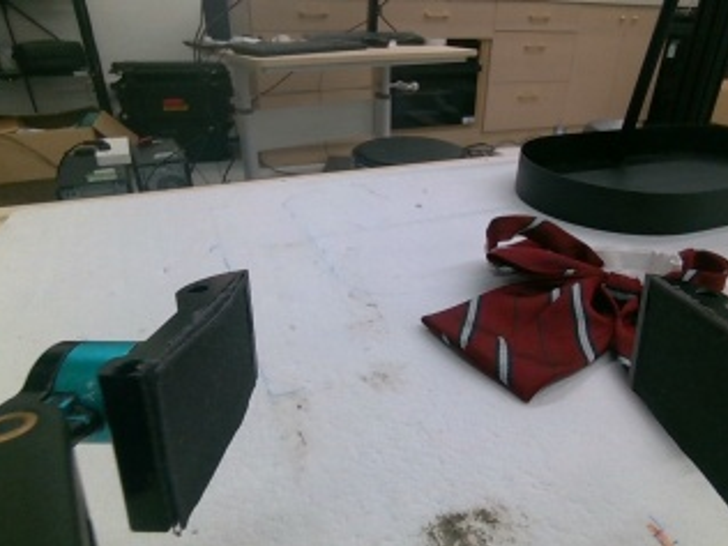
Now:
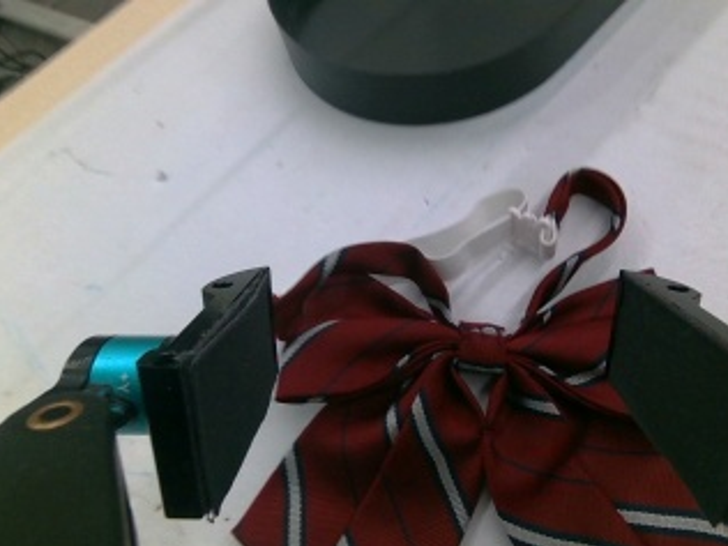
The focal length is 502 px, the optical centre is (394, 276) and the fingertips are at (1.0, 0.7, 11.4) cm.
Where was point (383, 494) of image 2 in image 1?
[535, 330]
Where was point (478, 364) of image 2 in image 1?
[618, 290]
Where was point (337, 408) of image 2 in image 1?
[516, 286]
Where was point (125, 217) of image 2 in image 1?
[390, 212]
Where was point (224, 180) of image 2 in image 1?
[457, 215]
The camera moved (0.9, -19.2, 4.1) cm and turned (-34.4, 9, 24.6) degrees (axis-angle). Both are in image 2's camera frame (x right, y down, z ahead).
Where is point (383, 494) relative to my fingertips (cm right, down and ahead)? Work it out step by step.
Same point in image 1: (535, 330)
Lens distortion: small
With the camera's turn undone = (535, 330) rotated by (34.4, -9, -24.6) degrees = (408, -39)
Shift in y = -39 − 494 = -533 px
Pixels from centre = -39 − 276 = -315 px
Depth = (focal length × move down − pixels from centre × move ahead) / shift = (502 × (-19.2) − (-315) × 4.1) / (-533) = (-9638.4 − (-1291.5)) / (-533) = -8346.9 / (-533) = 15.7 cm
Right of the camera = (x − centre x) × depth / focal length = (383 − 394) × 15.7 / 502 = -0.3 cm
Down from the camera = (y − centre y) × depth / focal length = (494 − 276) × 15.7 / 502 = 6.8 cm
Offset = (right, down, depth) − fingertips = (-0.3, 6.8, 15.7) − (1.0, 0.7, 11.4) = (-1.3, 6.1, 4.3) cm
Would the fingertips close on that exact spot? no
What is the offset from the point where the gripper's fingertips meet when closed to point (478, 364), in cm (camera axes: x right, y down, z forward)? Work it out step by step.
Same point in image 1: (618, 290)
Lens distortion: small
With the camera's turn undone = (618, 290) rotated by (34.4, -9, -24.6) degrees = (481, -133)
Shift in y = -133 − 364 = -497 px
Pixels from centre = -133 − 276 = -409 px
Depth = (focal length × move down − pixels from centre × move ahead) / shift = (502 × (-19.2) − (-409) × 4.1) / (-497) = (-9638.4 − (-1676.9)) / (-497) = -7961.5 / (-497) = 16.0 cm
Right of the camera = (x − centre x) × depth / focal length = (478 − 394) × 16.0 / 502 = 2.7 cm
Down from the camera = (y − centre y) × depth / focal length = (364 − 276) × 16.0 / 502 = 2.8 cm
Offset = (right, down, depth) − fingertips = (2.7, 2.8, 16.0) − (1.0, 0.7, 11.4) = (1.7, 2.1, 4.6) cm
Would the fingertips close on that exact spot? no
